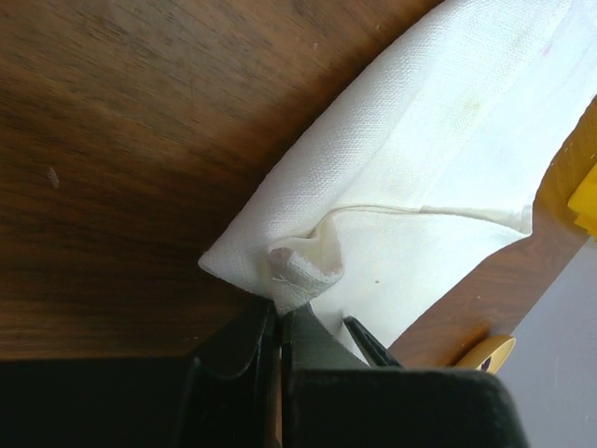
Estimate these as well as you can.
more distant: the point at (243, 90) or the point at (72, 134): The point at (243, 90)
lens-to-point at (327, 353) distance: 8 centimetres
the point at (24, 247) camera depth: 10 centimetres
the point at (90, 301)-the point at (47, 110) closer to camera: The point at (47, 110)
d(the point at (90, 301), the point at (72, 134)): 6 centimetres
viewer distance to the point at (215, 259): 13 centimetres
